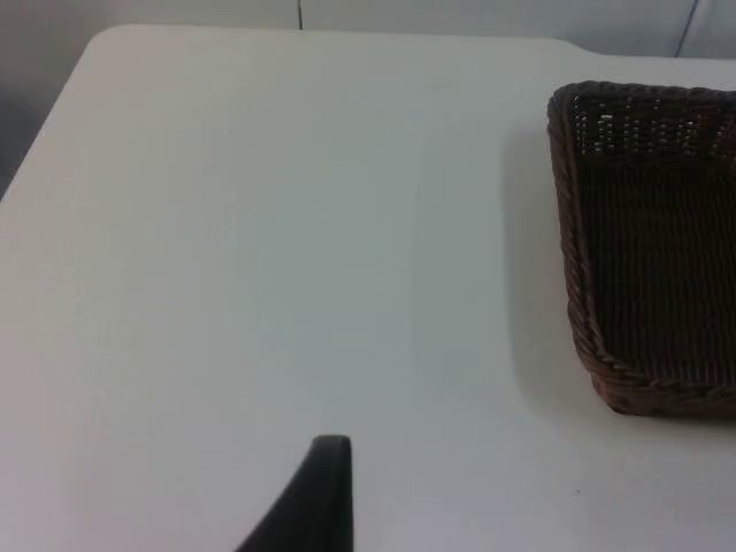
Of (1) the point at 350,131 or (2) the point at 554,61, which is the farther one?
(2) the point at 554,61

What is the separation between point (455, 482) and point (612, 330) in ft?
0.517

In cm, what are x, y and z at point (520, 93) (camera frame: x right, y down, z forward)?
(14.1, -18.6, 67.7)

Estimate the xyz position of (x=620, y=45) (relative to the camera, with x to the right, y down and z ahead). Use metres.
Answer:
(0.260, -0.255, 0.746)

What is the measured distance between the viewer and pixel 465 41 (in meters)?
0.734

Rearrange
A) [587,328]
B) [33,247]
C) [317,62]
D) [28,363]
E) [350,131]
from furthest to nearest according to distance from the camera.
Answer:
[317,62] → [350,131] → [33,247] → [28,363] → [587,328]

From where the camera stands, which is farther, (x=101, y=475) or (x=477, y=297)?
(x=477, y=297)

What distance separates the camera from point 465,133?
63.6 cm

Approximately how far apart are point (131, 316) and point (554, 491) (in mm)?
303

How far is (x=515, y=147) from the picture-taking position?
624 mm

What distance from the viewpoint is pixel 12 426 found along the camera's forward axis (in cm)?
43.8

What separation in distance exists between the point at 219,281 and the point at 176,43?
1.084 feet

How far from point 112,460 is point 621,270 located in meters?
0.369

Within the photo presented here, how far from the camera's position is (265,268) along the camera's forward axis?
20.71 inches

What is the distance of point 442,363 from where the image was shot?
18.66 inches

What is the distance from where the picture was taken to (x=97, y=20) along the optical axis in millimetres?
743

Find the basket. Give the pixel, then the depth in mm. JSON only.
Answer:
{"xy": [573, 266], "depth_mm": 443}

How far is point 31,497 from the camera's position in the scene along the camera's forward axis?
0.409 meters
